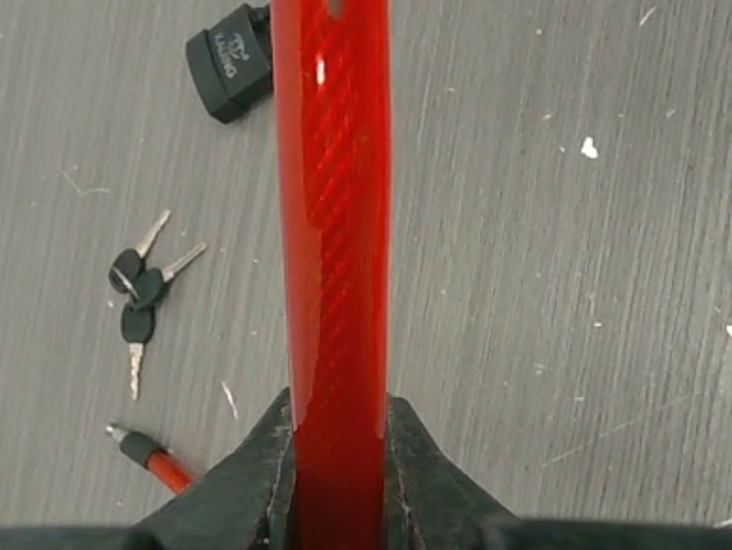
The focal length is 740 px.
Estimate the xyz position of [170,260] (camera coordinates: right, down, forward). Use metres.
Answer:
(-0.126, -0.009, 0.473)

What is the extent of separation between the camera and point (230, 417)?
1.411 feet

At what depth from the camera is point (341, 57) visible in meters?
0.077

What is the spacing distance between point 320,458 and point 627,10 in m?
0.325

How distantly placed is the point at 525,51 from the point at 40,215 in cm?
37.1

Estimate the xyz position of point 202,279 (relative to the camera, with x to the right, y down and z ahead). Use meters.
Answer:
(-0.102, 0.003, 0.458)

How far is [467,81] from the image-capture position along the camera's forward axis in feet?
1.280

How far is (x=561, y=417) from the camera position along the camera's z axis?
0.338 m

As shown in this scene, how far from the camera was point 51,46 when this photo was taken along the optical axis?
1.869ft

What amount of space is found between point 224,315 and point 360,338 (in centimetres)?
36.5

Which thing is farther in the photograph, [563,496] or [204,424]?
[204,424]

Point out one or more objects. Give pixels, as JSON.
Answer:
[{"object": "red cable", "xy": [330, 149]}]

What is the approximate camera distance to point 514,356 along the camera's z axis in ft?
1.159

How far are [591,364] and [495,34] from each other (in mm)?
175

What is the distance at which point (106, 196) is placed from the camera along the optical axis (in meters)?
0.513

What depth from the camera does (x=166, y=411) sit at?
45.5 centimetres

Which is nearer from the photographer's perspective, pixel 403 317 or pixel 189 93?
pixel 403 317

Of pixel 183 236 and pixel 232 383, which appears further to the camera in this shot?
pixel 183 236
